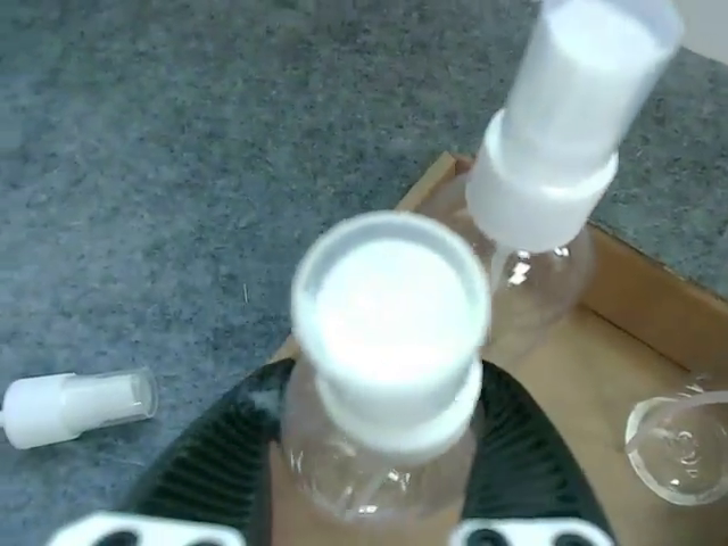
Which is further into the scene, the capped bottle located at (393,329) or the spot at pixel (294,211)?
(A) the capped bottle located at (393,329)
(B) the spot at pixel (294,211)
(B) the spot at pixel (294,211)
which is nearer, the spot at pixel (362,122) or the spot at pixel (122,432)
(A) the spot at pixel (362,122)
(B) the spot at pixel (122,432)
(B) the spot at pixel (122,432)
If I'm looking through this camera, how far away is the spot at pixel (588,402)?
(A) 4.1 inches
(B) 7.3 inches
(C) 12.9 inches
(B) 7.3 inches
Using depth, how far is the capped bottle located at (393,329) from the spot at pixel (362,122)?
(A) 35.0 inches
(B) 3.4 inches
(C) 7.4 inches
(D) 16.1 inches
(C) 7.4 inches
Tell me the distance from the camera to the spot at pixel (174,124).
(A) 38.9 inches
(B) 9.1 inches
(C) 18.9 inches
(B) 9.1 inches
